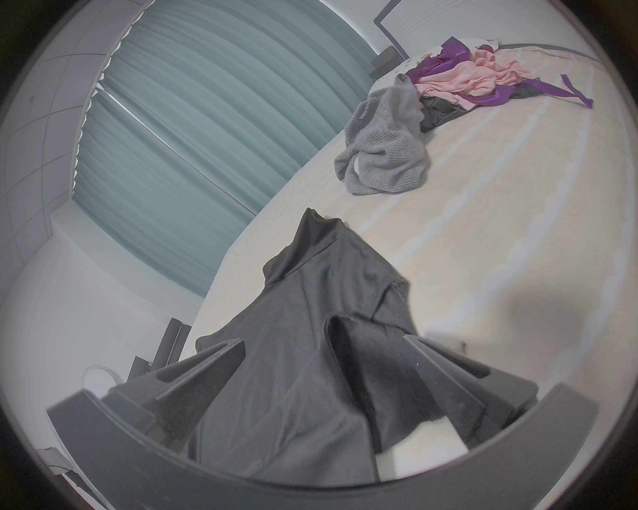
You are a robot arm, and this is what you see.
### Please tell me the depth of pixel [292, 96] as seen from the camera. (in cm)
98.3 cm

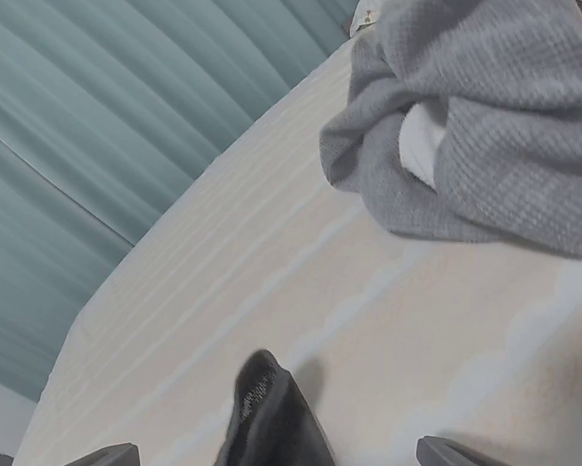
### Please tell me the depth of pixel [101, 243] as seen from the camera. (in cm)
130.1 cm

